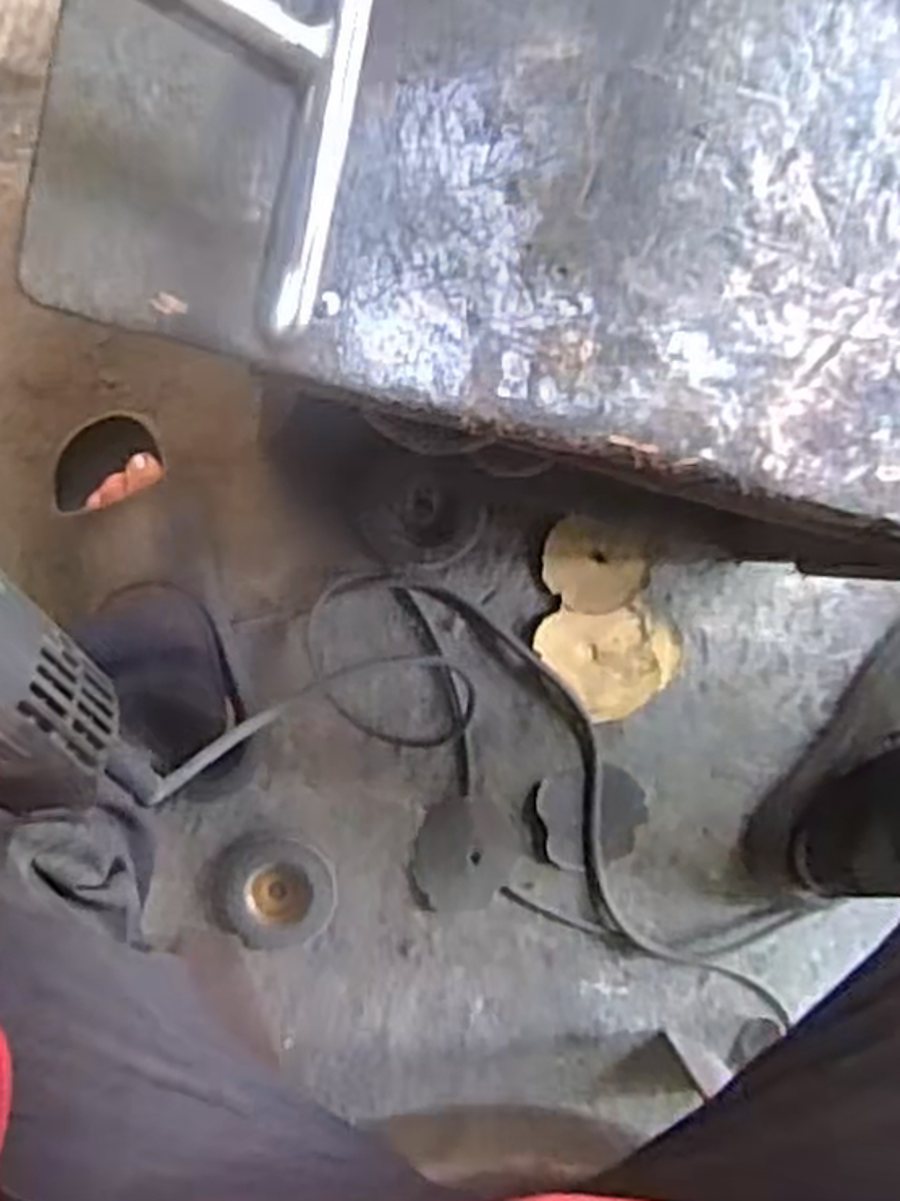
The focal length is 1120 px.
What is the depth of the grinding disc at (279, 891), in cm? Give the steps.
Endpoints: (207, 890), (336, 890)
True size ≈ 10.4 cm
Size in pixels = 336 − 207 = 129 px
Distance = focal length × true size ÷ size in pixels = 1120 × 10.4 ÷ 129 = 90.3 cm
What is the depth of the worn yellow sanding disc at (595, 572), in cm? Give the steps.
Endpoints: (541, 566), (650, 566)
True size ≈ 8.5 cm
Size in pixels = 650 − 541 = 109 px
Distance = focal length × true size ÷ size in pixels = 1120 × 8.5 ÷ 109 = 87.3 cm
